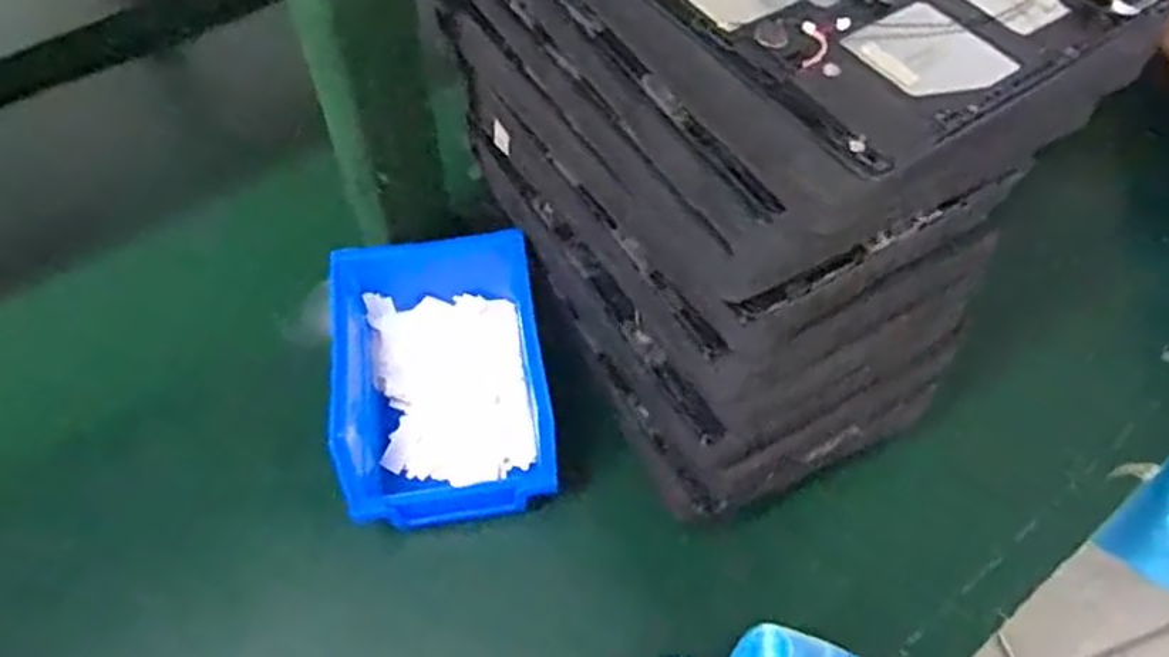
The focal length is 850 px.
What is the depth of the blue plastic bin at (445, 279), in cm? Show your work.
Opposite edges: (441, 240), (441, 523)
Actual size ≈ 15.2 cm
Apparent size = 523 - 240 = 283 px
Distance from the camera = focal length · actual size / apparent size = 850 · 15.2 / 283 = 45.7 cm
